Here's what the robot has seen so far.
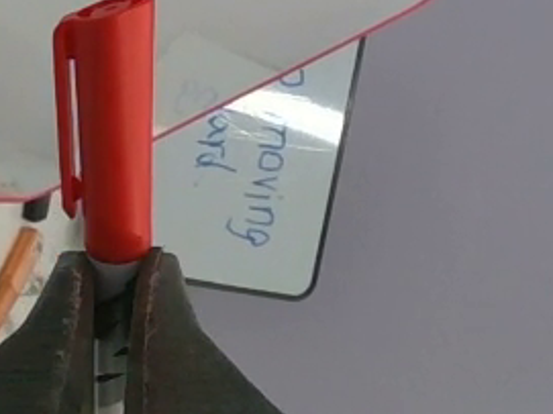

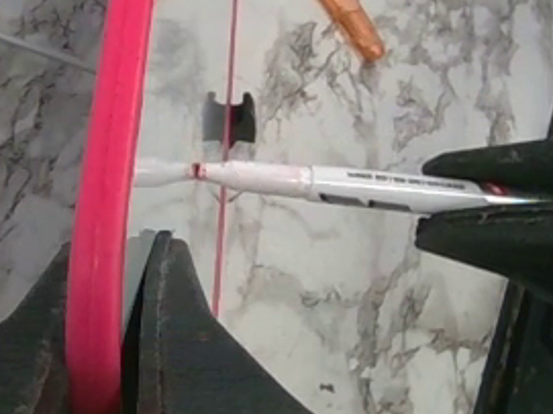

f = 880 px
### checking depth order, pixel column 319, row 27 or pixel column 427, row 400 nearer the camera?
Pixel column 427, row 400.

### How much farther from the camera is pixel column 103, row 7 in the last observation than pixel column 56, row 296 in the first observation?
14.2 inches.

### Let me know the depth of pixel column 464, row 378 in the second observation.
21.4 inches.

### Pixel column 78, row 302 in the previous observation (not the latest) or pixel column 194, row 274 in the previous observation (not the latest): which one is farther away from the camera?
Pixel column 194, row 274 in the previous observation (not the latest).

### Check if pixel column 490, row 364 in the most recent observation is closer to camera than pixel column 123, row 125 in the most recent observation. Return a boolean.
False

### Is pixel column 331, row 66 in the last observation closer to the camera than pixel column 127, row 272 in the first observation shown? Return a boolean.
False

